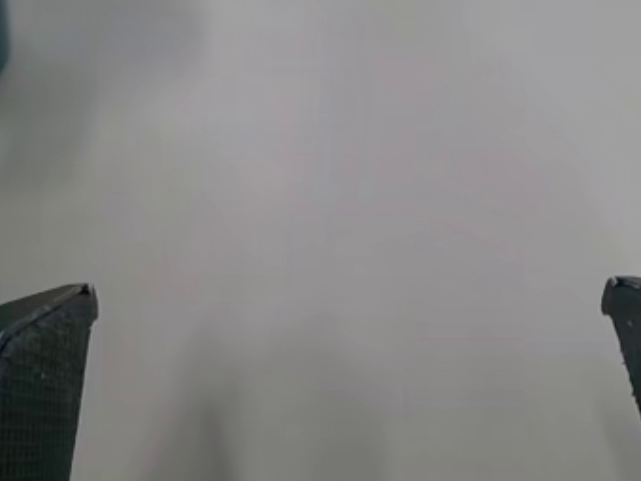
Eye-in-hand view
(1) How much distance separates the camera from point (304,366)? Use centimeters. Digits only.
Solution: 13.9
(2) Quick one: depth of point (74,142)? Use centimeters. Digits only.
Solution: 17.3
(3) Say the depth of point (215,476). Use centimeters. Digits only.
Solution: 12.0
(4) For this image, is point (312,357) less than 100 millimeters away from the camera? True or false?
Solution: false
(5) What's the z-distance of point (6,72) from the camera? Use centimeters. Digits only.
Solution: 18.5
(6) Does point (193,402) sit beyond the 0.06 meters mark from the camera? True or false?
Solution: true
